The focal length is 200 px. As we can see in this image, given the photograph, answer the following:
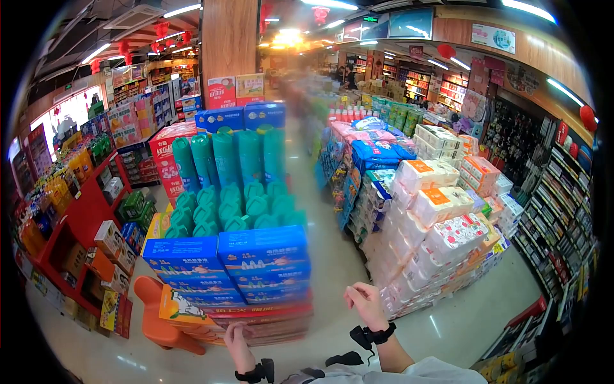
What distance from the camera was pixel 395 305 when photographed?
3.347 ft

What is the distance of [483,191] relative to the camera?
1.22 meters

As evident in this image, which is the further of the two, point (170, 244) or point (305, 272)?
point (305, 272)

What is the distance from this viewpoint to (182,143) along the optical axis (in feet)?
1.67

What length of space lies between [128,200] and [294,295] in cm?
221.8

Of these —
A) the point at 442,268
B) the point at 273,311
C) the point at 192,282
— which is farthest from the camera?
the point at 442,268

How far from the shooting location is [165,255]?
0.31m

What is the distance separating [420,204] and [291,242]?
831mm

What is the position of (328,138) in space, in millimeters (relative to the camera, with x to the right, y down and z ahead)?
(253, -629, 2220)

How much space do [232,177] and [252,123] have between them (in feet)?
0.59

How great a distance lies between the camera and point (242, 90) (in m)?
1.52

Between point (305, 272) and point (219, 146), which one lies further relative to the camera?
point (219, 146)

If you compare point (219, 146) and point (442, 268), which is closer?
point (219, 146)

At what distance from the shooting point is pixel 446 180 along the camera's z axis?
3.232 ft

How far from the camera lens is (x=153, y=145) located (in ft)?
2.33

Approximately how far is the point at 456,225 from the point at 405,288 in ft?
1.57

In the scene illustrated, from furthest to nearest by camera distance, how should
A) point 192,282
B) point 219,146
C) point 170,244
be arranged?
1. point 219,146
2. point 192,282
3. point 170,244

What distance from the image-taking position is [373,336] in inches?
12.92

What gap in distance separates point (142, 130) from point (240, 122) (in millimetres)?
2788

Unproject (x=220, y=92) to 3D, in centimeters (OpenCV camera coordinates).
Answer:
(-78.2, -90.0, 148.2)

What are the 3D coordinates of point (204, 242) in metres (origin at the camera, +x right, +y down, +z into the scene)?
(-0.205, 0.102, 0.347)

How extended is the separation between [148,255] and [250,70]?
1818mm

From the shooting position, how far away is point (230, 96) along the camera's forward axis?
1.53m
